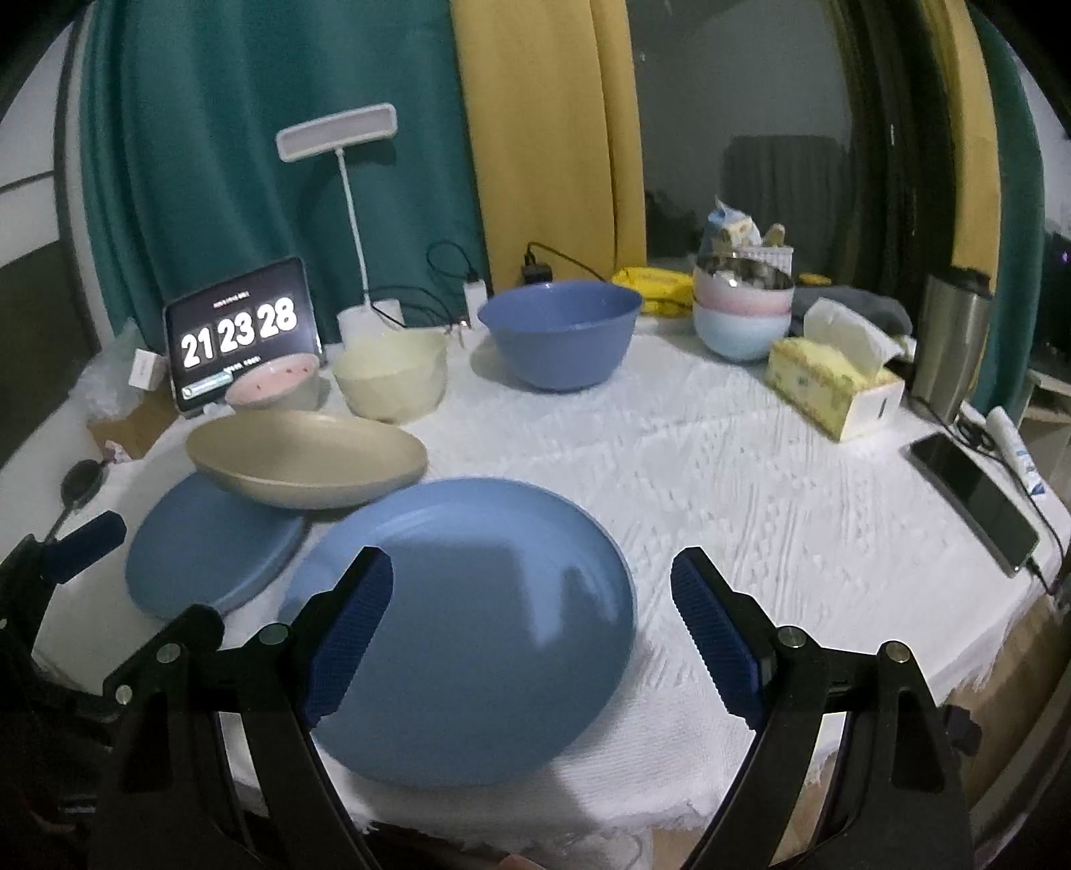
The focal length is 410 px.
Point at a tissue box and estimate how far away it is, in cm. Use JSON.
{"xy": [834, 382], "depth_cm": 27.4}
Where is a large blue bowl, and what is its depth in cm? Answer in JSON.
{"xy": [559, 332], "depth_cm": 33.0}
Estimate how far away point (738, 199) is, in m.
0.827
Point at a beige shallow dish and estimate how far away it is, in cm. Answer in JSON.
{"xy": [308, 456], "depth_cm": 31.9}
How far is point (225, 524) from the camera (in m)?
0.276
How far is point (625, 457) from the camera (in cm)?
31.3
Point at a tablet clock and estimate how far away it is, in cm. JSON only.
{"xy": [241, 332], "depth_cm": 47.3}
